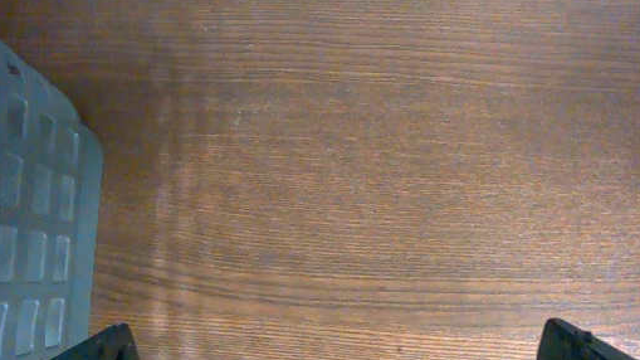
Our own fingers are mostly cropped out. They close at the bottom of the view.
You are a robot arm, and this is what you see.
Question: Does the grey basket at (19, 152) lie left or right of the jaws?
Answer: left

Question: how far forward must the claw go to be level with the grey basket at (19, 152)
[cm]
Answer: 13

